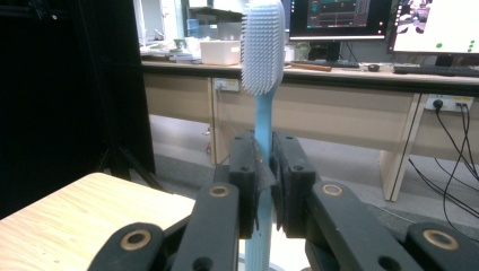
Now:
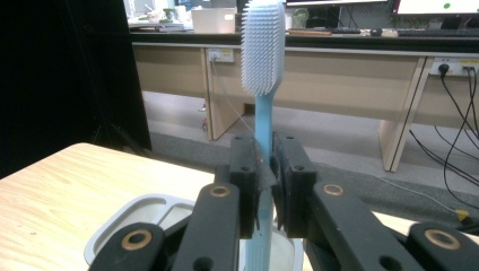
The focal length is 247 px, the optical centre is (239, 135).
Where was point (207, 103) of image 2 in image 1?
[211, 128]
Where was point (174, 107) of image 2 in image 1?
[179, 130]
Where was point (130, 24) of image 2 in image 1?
[142, 53]
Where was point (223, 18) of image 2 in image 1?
[229, 50]
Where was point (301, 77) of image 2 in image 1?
[302, 107]
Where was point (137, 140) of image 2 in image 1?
[142, 163]
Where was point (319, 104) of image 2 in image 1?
[319, 133]
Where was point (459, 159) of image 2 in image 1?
[459, 190]
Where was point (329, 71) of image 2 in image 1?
[329, 103]
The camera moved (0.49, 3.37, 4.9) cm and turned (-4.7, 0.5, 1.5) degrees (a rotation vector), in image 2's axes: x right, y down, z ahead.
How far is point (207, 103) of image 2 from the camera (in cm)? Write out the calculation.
Match in image 1: (211, 128)
Lens distortion: small
Corrected for the turn = (211, 128) rotated by (4.7, -0.5, -1.5) degrees = (208, 108)
Disparity in y = 108 - 103 = 5 px, too small to triangulate
Depth ~ 166.6 cm
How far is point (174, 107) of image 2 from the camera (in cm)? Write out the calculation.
Match in image 1: (179, 130)
Lens distortion: small
Corrected for the turn = (179, 130) rotated by (4.7, -0.5, -1.5) degrees = (176, 111)
Disparity in y = 111 - 107 = 4 px, too small to triangulate
Depth ~ 244.0 cm
